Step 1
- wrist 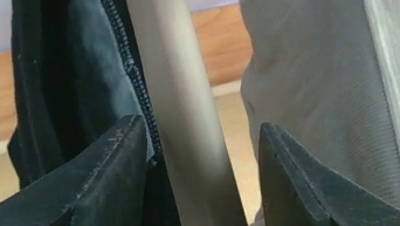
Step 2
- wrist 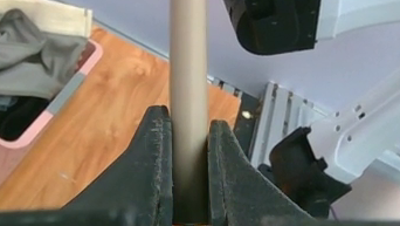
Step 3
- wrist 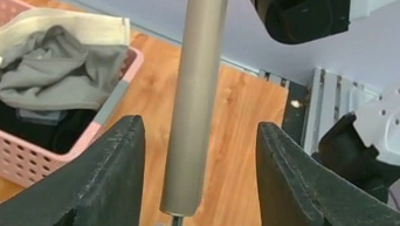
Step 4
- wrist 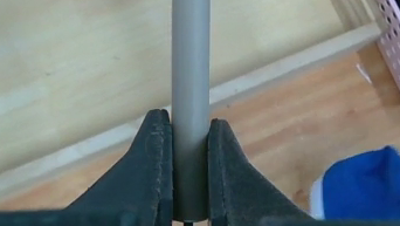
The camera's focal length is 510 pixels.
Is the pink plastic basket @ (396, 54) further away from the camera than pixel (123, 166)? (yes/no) Yes
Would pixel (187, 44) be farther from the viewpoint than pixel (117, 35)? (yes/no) No
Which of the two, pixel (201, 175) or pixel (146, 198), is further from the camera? pixel (201, 175)
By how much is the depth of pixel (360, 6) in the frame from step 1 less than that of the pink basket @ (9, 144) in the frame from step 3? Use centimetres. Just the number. 28.6
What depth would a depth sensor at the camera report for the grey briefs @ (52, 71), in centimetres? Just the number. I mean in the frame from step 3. 58.3
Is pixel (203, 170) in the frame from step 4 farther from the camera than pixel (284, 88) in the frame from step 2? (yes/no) No
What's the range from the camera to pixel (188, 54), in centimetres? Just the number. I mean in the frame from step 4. 13.0
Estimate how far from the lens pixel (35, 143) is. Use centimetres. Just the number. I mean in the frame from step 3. 55.1
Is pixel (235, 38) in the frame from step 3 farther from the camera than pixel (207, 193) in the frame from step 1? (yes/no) Yes
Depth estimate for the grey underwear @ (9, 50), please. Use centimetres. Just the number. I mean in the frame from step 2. 56.2
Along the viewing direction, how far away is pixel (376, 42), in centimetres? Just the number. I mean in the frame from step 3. 83.5
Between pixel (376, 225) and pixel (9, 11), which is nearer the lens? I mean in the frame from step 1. pixel (376, 225)
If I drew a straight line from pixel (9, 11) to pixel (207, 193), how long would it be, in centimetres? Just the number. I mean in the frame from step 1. 52.7
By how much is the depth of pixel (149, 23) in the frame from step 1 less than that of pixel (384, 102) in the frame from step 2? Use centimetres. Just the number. 37.7
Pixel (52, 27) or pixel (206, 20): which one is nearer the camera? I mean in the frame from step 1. pixel (52, 27)
